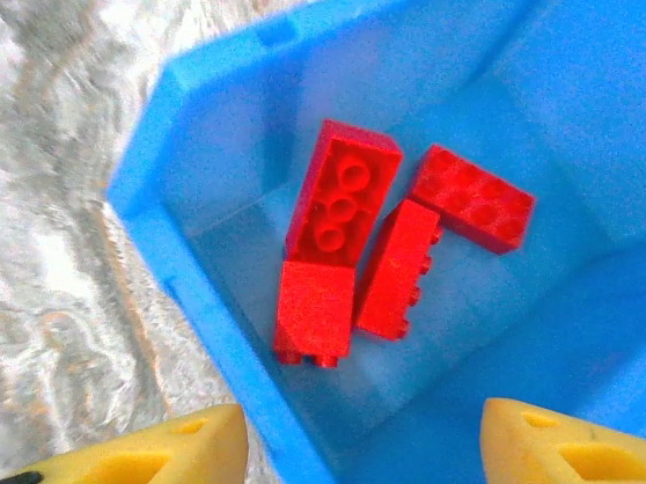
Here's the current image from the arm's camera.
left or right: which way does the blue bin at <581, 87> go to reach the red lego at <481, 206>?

left

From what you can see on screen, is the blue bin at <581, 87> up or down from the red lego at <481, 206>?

up

